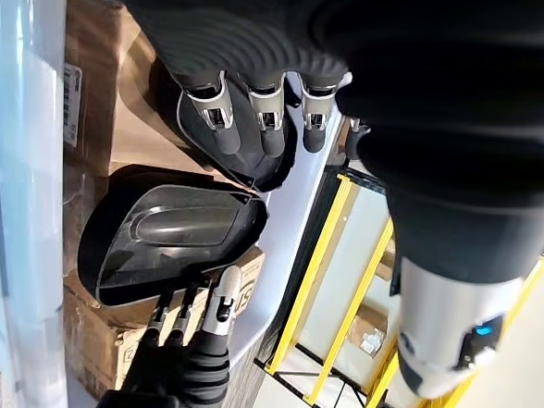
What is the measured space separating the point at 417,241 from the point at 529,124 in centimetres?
2.9

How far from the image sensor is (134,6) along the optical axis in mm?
74

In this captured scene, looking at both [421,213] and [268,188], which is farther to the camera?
[268,188]

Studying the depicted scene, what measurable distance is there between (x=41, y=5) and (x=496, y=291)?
8.13 inches

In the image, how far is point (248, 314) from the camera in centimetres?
62.7

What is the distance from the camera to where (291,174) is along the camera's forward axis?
1.925 feet

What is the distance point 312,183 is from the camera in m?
0.58

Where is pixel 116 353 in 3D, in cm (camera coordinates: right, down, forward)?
(-18.5, 17.9, 35.1)

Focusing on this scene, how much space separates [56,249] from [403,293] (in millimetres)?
202

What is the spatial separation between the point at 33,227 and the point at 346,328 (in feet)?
5.46

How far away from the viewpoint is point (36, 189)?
166 millimetres

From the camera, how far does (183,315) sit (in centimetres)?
30.3

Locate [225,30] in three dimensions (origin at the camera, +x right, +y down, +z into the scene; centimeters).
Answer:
(-1.1, -4.3, 7.5)

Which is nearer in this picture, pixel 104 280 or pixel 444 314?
pixel 444 314

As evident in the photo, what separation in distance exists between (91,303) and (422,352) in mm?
387

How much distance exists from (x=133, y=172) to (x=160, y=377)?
21.5cm

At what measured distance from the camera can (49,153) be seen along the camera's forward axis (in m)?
0.17

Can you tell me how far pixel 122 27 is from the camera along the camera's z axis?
27.4 cm

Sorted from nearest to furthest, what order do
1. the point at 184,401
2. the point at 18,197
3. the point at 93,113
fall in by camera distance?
1. the point at 18,197
2. the point at 184,401
3. the point at 93,113

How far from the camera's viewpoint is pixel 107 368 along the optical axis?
364mm

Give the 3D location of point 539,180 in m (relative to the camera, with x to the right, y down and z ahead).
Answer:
(0.044, -0.004, 0.046)

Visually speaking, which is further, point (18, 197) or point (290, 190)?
point (290, 190)

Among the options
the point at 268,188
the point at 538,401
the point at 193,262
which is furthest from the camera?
the point at 538,401
